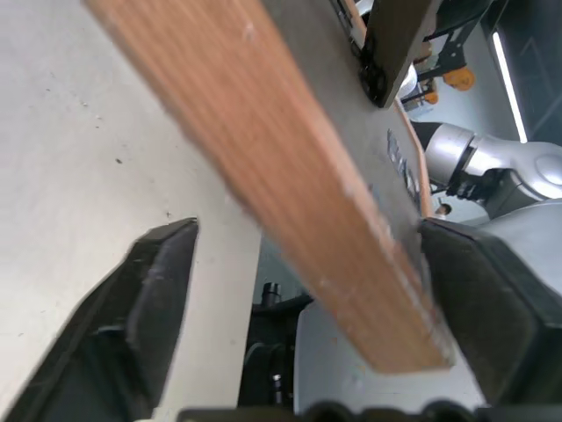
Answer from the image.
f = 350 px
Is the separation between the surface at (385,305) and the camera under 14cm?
yes
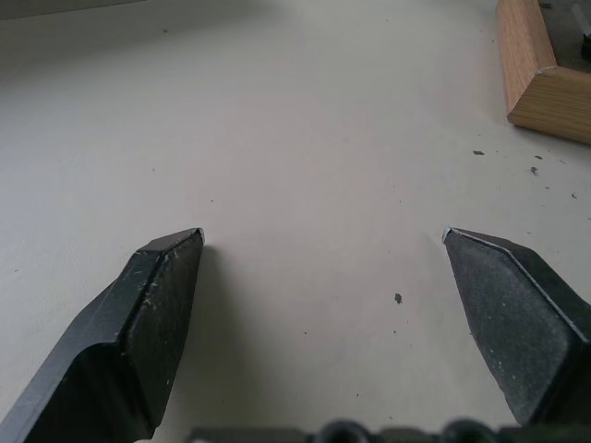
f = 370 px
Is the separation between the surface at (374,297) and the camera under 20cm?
yes
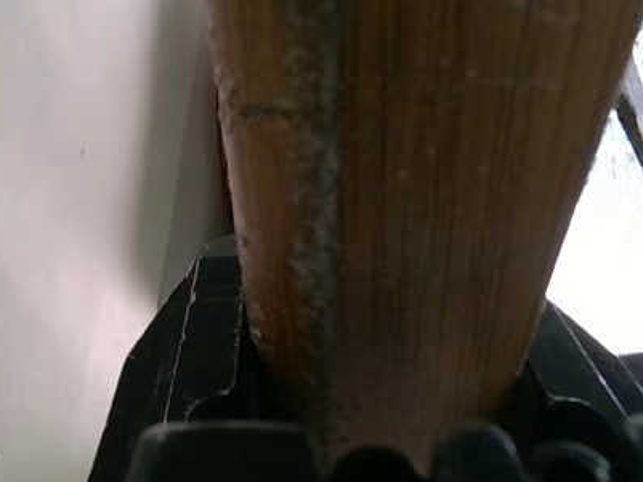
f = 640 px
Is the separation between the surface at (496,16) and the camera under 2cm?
no
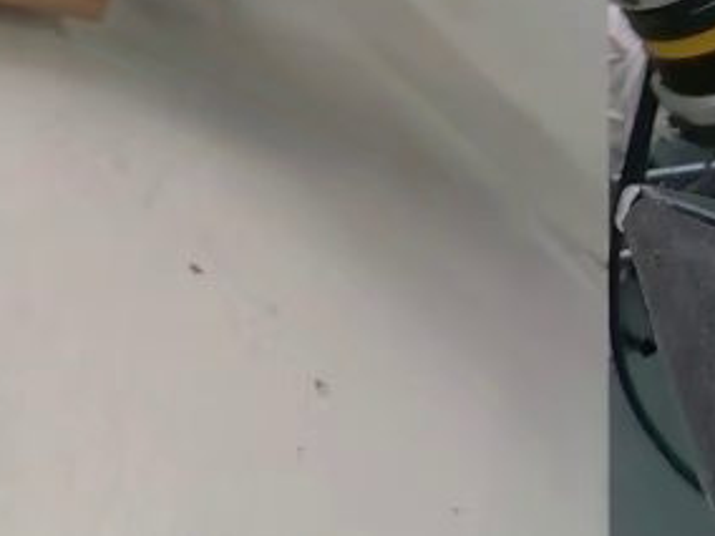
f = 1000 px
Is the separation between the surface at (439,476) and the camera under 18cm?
no
